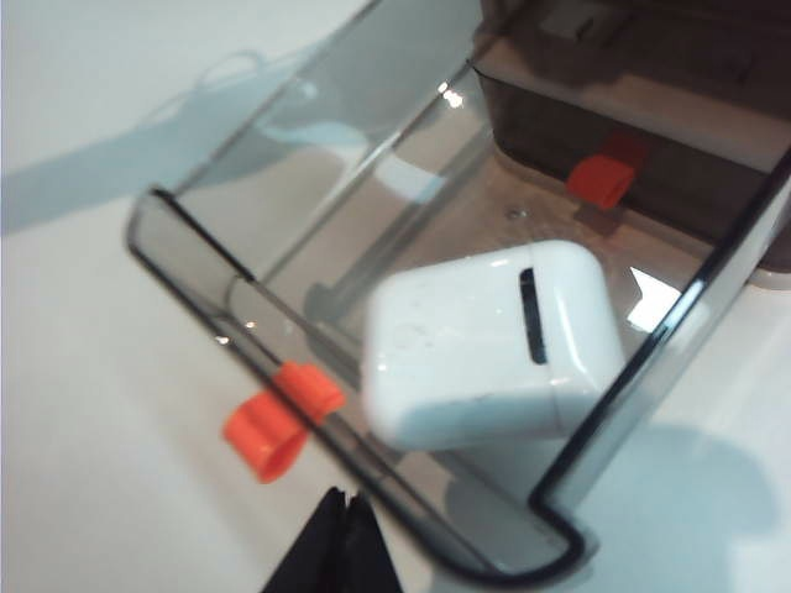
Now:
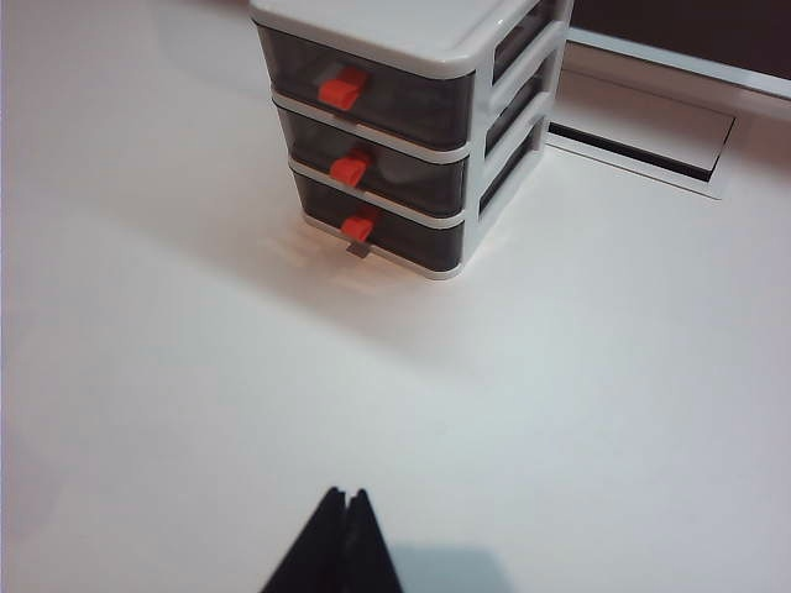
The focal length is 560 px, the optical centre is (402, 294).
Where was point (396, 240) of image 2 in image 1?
[686, 203]
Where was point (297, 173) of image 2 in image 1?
[485, 78]
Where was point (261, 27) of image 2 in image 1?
out of view
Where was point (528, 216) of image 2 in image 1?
out of view
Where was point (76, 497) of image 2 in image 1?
out of view
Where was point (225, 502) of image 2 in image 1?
out of view
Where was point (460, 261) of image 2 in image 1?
out of view
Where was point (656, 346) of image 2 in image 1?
out of view
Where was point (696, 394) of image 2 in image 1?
out of view
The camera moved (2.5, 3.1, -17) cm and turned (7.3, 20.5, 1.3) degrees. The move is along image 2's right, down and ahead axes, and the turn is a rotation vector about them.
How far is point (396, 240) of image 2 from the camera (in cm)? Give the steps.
Same point in image 1: (686, 203)
Lens distortion: small
Corrected for the turn = (686, 203) rotated by (-7.3, -20.5, -1.3) degrees = (462, 278)
Disparity in x = 462 - 396 = 66 px
Pixels from centre = 462 - 402 = 60 px
Depth = (focal length · move right - pixels from centre · move ahead) / disparity = (560 · 2.5 - 60 · (-17)) / 66 = (1400 - (-1020)) / 66 = 2420 / 66 = 36.7 cm
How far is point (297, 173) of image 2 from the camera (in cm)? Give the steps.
Same point in image 1: (485, 78)
Lens distortion: small
Corrected for the turn = (485, 78) rotated by (-7.3, -20.5, -1.3) degrees = (279, 155)
Disparity in x = 279 - 297 = -18 px
Pixels from centre = 279 - 402 = -123 px
Depth = (focal length · move right - pixels from centre · move ahead) / disparity = (560 · 2.5 - (-123) · (-17)) / (-18) = (1400 - 2091) / (-18) = -691 / (-18) = 38.4 cm
